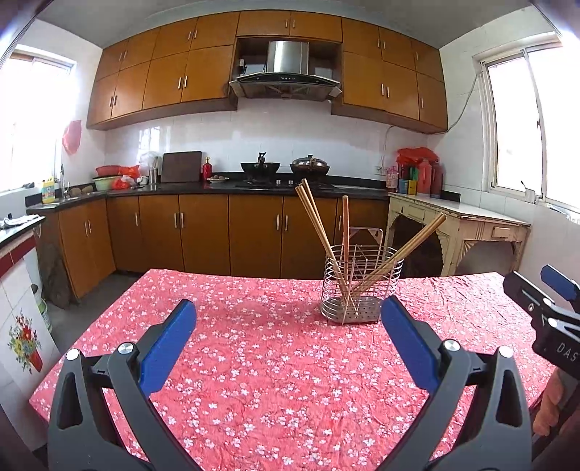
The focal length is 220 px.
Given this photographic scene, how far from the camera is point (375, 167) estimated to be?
2.03 meters

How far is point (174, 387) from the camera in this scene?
21.9 cm

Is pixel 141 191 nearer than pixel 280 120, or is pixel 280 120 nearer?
pixel 141 191

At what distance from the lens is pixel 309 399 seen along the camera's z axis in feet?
0.76

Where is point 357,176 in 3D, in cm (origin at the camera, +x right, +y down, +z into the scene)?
(65.9, -56.8, 204.9)

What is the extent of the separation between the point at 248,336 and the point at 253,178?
150.6 centimetres

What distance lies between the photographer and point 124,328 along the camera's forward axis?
301 mm

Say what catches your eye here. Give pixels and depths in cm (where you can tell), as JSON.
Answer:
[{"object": "wire metal utensil holder", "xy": [360, 284]}, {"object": "red floral cloth", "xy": [272, 362], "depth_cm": 29.5}]

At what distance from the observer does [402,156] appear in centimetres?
190.0

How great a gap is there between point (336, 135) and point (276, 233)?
1.13m

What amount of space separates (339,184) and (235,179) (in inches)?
38.33

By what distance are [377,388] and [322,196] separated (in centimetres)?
137.2

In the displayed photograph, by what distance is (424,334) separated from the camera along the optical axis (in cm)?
7.2

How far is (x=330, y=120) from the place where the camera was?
1888 millimetres

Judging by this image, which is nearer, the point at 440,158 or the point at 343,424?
the point at 343,424

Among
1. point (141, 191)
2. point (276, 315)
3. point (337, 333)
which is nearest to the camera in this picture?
point (337, 333)

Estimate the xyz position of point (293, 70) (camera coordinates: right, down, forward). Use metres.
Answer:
(0.033, -1.354, 1.467)

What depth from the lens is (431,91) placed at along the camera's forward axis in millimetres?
1472
